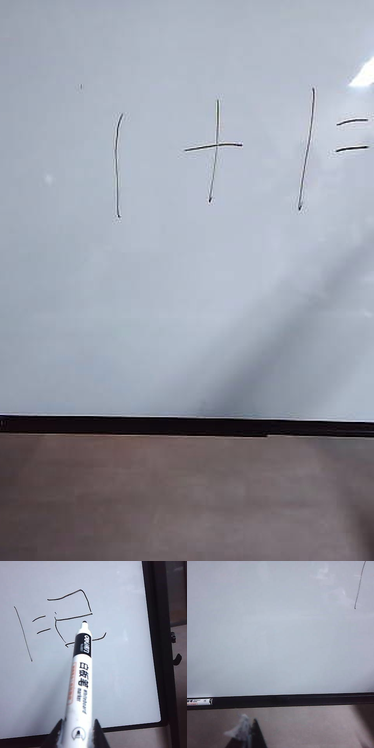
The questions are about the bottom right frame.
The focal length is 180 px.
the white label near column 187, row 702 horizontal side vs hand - Left.
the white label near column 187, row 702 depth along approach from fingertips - 25 centimeters.
